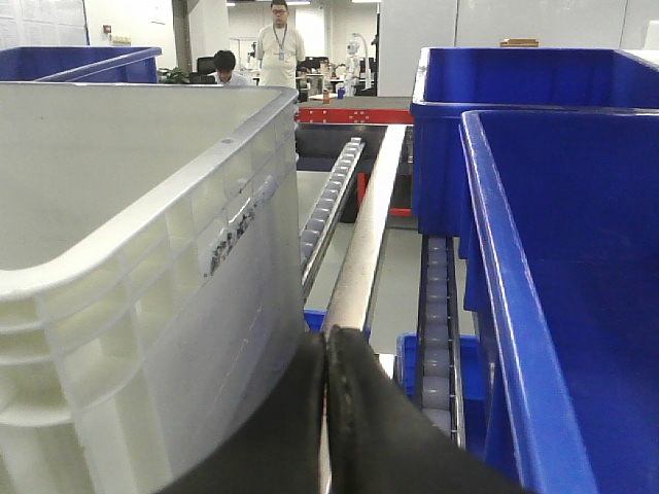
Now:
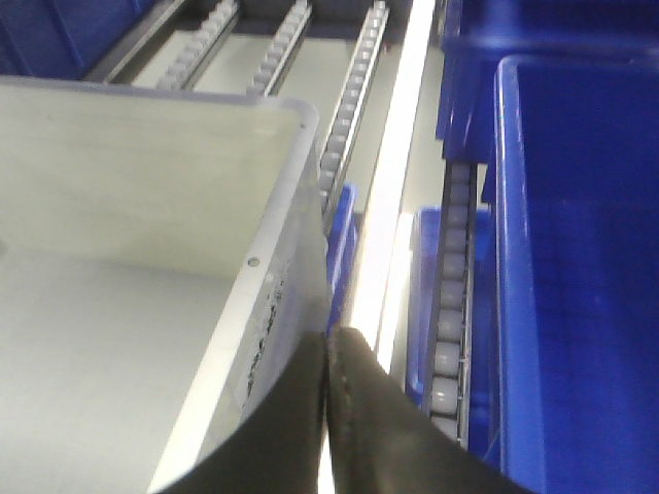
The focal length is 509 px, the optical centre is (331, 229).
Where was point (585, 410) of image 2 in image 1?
[601, 422]
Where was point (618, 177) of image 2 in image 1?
[585, 223]
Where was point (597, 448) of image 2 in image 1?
[624, 456]
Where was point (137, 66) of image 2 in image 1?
hidden
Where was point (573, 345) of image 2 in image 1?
[574, 367]
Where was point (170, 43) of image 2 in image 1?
hidden
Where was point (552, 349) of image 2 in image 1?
hidden
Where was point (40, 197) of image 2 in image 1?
[5, 225]
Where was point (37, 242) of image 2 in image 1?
out of view
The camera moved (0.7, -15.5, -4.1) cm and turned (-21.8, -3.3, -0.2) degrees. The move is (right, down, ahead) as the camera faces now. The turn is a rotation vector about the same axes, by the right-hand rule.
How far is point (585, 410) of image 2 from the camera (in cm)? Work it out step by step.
In image 1: (601, 422)
Lens distortion: small
Corrected for the turn = (601, 422) rotated by (21.8, 3.3, 0.2) degrees = (620, 223)
Parallax in y = 223 − 410 = -187 px
Pixels from centre = 223 − 229 = -6 px
Depth = (focal length × move down − pixels from centre × move ahead) / parallax = (509 × (-15.5) − (-6) × (-4.1)) / (-187) = (-7889.5 − 24.6) / (-187) = -7914.1 / (-187) = 42.3 cm
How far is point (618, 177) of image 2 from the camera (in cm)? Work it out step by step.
In image 1: (585, 223)
Lens distortion: small
Corrected for the turn = (585, 223) rotated by (21.8, 3.3, 0.2) degrees = (647, 16)
Parallax in y = 16 − 177 = -161 px
Pixels from centre = 16 − 229 = -213 px
Depth = (focal length × move down − pixels from centre × move ahead) / parallax = (509 × (-15.5) − (-213) × (-4.1)) / (-161) = (-7889.5 − 873.3) / (-161) = -8762.8 / (-161) = 54.4 cm
